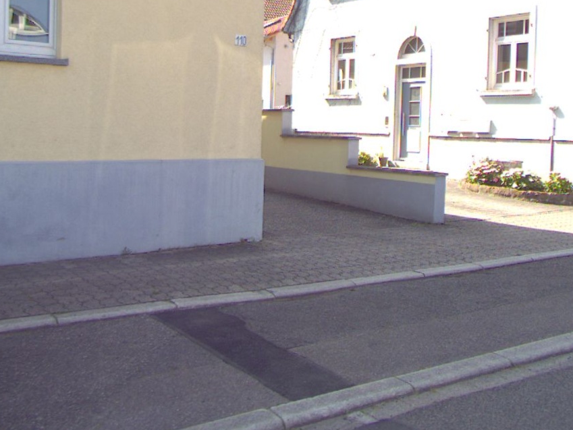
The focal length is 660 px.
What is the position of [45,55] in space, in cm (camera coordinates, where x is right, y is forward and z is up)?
(-247, 649, 157)

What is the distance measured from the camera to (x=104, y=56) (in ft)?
22.3

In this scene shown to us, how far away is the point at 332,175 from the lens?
12.4 metres

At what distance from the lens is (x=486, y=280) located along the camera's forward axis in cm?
713

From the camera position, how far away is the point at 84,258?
682 cm

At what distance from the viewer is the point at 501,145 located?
630 inches

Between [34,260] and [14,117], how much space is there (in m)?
1.39

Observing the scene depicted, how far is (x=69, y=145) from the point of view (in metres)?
6.71

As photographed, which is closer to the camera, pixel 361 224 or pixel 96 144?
pixel 96 144

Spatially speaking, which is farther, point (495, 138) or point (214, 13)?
point (495, 138)

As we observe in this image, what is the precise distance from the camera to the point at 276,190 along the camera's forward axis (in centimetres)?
1354

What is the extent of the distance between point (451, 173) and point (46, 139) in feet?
40.8

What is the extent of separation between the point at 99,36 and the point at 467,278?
4.54 meters

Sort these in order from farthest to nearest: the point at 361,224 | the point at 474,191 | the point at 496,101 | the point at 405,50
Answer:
1. the point at 405,50
2. the point at 496,101
3. the point at 474,191
4. the point at 361,224

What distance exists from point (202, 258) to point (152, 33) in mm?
2483

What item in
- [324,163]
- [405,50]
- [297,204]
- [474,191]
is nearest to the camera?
[297,204]

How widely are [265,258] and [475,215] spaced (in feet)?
18.1

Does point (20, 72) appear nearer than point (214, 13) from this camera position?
Yes

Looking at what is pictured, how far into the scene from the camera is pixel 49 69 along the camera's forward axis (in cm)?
643

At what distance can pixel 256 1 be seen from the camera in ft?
26.5

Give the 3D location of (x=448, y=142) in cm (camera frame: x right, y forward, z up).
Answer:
(405, 1714, 179)

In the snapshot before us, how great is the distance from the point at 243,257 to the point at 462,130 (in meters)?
10.6

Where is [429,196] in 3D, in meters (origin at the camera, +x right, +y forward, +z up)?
(2.24, 10.84, 0.30)
